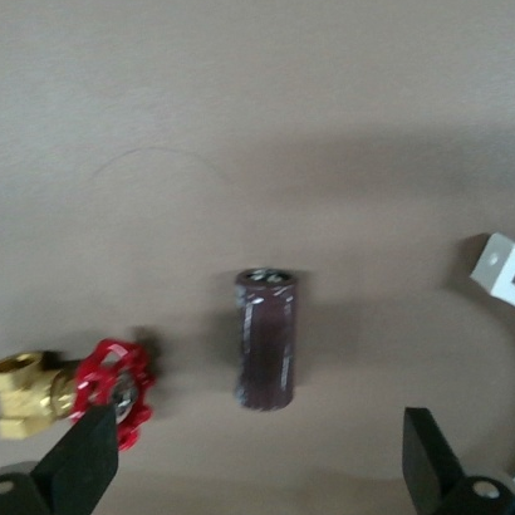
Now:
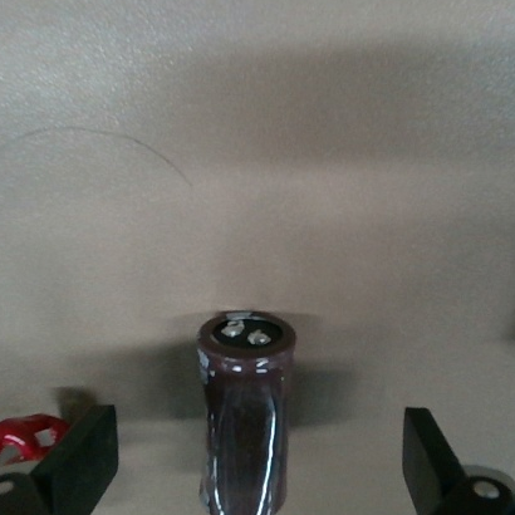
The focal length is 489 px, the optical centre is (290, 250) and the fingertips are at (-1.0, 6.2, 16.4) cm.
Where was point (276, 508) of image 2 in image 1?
[288, 399]
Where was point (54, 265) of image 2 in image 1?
[138, 238]
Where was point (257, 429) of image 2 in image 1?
[274, 337]
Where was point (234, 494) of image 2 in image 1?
[259, 384]
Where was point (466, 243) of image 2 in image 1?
[412, 225]
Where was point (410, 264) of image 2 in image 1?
[376, 240]
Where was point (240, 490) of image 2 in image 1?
[263, 381]
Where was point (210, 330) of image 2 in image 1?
[242, 276]
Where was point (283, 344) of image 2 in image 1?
[291, 282]
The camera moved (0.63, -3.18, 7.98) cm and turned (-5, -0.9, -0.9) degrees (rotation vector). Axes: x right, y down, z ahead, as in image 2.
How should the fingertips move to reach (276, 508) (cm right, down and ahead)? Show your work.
Same point in image 1: (288, 399)
Lens distortion: small
Corrected for the turn = (288, 399) rotated by (5, 0.9, 0.9) degrees = (294, 353)
Shift in y = 353 - 508 = -155 px
Pixels from centre = 353 - 250 = 103 px
Depth = (focal length × move down - pixels from centre × move ahead) / shift = (489 × (-3.18) - 103 × 7.98) / (-155) = (-1555.02 - 821.94) / (-155) = -2376.96 / (-155) = 15.3 cm
Right of the camera = (x - centre x) × depth / focal length = (276 - 290) × 15.3 / 489 = -0.4 cm
Down from the camera = (y - centre y) × depth / focal length = (508 - 250) × 15.3 / 489 = 8.1 cm
From the fingertips = (right, down, depth) - fingertips = (-0.4, 8.1, 15.3) - (-1.0, 6.2, 16.4) = (0.6, 1.9, -1.1) cm
If I closed now, would that point be between the fingertips? no
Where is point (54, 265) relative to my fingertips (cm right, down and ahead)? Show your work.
Same point in image 1: (138, 238)
Lens distortion: small
Corrected for the turn = (138, 238) rotated by (5, 0.9, 0.9) degrees = (146, 193)
Shift in x = 146 - 54 = 92 px
Pixels from centre = 146 - 290 = -144 px
Depth = (focal length × move right - pixels from centre × move ahead) / shift = (489 × 0.63 - (-144) × 7.98) / 92 = (308.07 - (-1149.12)) / 92 = 1457.19 / 92 = 15.8 cm
Right of the camera = (x - centre x) × depth / focal length = (54 - 290) × 15.8 / 489 = -7.6 cm
Down from the camera = (y - centre y) × depth / focal length = (265 - 250) × 15.8 / 489 = 0.5 cm
From the fingertips = (right, down, depth) - fingertips = (-7.6, 0.5, 15.8) - (-1.0, 6.2, 16.4) = (-6.6, -5.7, -0.6) cm
If I closed now, would that point be between the fingertips? no
